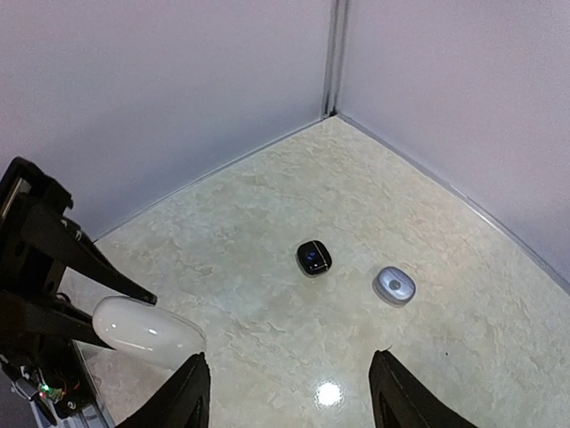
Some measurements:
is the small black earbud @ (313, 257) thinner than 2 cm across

no

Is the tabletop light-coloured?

Yes, the tabletop is a pale cream colour.

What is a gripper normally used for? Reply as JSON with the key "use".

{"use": "grasping and holding objects"}

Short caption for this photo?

Robot grippers over a marbled tabletop

